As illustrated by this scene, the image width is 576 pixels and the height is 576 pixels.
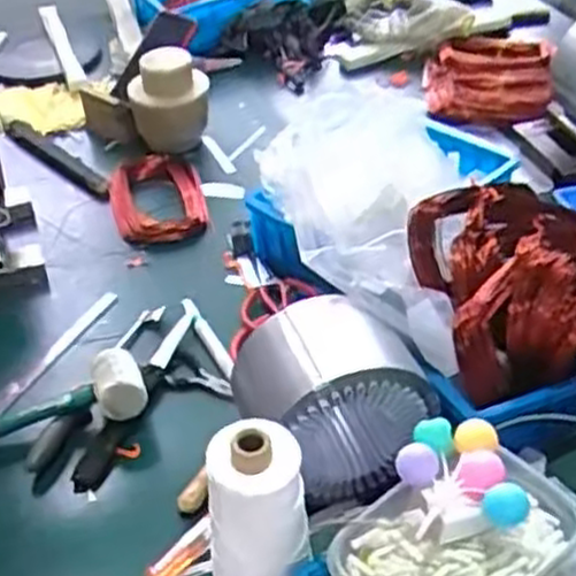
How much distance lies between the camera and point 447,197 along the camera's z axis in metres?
0.85

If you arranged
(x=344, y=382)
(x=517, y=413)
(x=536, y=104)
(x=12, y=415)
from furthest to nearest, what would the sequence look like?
(x=536, y=104) > (x=12, y=415) > (x=517, y=413) > (x=344, y=382)

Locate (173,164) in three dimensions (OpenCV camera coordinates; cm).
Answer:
(-15.5, -16.5, 115.9)

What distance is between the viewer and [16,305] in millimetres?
1008

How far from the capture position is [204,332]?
0.95m

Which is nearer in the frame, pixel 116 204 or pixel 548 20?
pixel 116 204

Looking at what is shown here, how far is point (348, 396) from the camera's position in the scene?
69.0 centimetres

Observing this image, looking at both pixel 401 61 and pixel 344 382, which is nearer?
pixel 344 382

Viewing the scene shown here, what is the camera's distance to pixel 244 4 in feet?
4.84

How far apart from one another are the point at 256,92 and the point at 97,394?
768 mm

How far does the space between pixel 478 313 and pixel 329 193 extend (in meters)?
0.22

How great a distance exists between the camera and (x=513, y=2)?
1.65 metres

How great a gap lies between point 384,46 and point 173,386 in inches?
32.06

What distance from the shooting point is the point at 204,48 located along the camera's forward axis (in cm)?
140.8

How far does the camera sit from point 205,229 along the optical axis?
3.617 feet

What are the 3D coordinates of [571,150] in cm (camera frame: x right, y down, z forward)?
(38.6, -18.6, 122.9)

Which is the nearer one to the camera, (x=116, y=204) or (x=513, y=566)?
(x=513, y=566)

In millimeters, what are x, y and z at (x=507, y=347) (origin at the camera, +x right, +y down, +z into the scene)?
(201, 56, 803)

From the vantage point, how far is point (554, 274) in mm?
768

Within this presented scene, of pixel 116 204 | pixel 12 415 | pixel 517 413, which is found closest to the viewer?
pixel 517 413

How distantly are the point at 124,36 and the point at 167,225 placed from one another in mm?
576

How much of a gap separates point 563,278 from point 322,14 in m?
0.89

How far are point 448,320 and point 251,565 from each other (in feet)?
0.99
